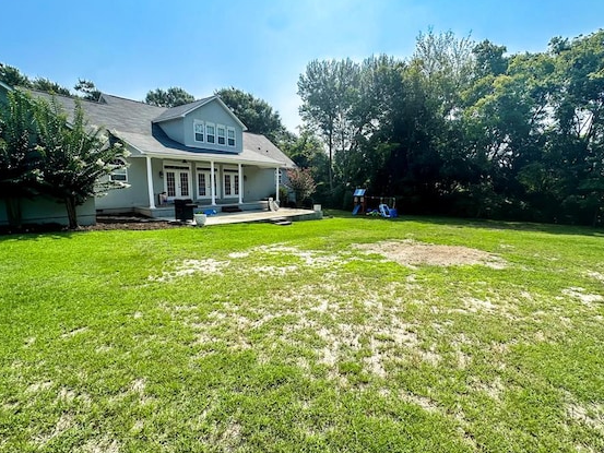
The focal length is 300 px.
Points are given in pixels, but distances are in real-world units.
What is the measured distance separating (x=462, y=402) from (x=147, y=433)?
235 cm

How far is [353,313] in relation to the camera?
403cm

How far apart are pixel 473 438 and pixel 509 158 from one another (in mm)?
20883

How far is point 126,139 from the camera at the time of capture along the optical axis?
13995 mm

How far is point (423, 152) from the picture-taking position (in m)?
19.8

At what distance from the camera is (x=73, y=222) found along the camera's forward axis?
10571mm

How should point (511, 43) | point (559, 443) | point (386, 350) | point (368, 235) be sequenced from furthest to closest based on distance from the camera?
point (511, 43) → point (368, 235) → point (386, 350) → point (559, 443)

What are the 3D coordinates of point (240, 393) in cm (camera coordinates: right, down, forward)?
(-49, 136, 249)

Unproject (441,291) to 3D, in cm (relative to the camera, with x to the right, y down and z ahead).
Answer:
(227, 106, 479)

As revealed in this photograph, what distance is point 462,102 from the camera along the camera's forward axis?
19619 millimetres

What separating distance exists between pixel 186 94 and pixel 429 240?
1576 inches

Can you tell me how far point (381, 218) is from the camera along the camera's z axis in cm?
1661

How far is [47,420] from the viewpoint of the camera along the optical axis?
224 centimetres

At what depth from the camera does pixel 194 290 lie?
15.6 ft

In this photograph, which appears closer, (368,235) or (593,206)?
(368,235)

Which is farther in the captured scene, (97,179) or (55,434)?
(97,179)

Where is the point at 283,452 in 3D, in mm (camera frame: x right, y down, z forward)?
(-114, 1452, 1942)

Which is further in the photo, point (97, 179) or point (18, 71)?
point (18, 71)

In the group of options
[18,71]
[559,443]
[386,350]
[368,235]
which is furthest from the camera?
[18,71]

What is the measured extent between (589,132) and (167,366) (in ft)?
72.5

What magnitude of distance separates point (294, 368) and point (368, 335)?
1.05 m

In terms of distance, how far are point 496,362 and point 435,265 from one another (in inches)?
144

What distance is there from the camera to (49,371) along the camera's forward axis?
2.79 m
